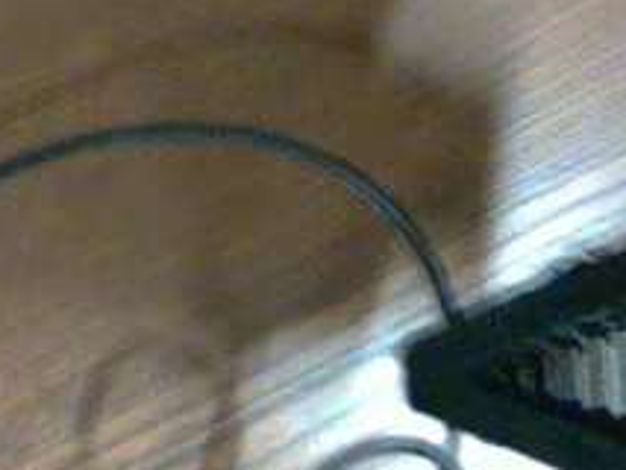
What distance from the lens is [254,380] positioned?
0.233 meters

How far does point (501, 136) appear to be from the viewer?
26.4cm

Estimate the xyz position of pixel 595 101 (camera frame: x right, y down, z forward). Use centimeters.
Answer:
(7.2, -3.5, 27.8)

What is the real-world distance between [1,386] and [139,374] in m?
0.033

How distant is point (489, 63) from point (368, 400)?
0.300 feet

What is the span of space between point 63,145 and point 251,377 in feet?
0.237

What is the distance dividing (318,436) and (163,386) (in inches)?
1.75

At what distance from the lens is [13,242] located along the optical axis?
8.03 inches

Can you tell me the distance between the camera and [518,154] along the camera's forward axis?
26.7cm

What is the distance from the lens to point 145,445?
0.723 feet

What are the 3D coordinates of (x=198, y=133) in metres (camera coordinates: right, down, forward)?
(-0.027, -0.023, 0.222)

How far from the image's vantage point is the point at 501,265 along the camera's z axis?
26.6 cm

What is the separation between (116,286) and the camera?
8.49 inches

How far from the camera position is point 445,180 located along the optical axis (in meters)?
0.257

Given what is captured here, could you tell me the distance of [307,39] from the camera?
0.236m

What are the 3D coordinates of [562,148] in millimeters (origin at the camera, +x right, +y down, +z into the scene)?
(64, -22, 273)
